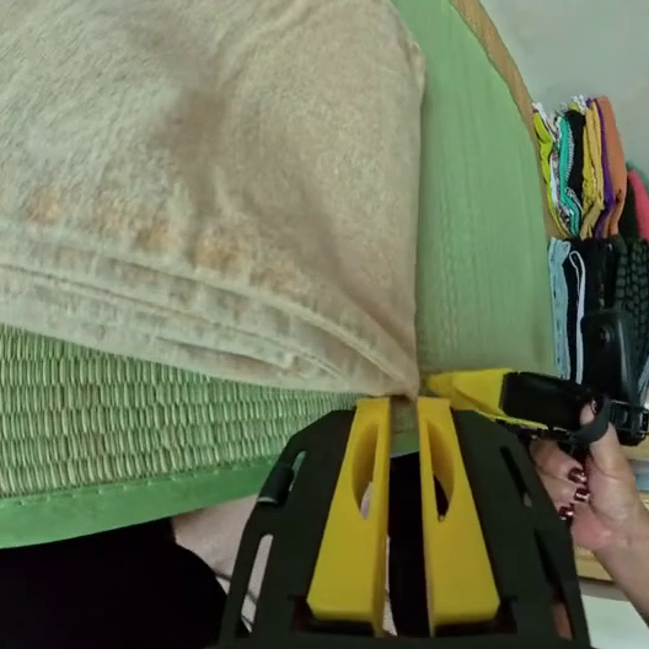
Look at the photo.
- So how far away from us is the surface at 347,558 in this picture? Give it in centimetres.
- 6.2 centimeters
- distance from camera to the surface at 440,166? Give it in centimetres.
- 29.1 centimeters
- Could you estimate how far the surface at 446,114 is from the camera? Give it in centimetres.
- 32.2 centimeters
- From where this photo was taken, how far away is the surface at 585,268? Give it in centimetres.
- 58.2 centimeters
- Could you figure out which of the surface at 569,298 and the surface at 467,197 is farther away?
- the surface at 569,298
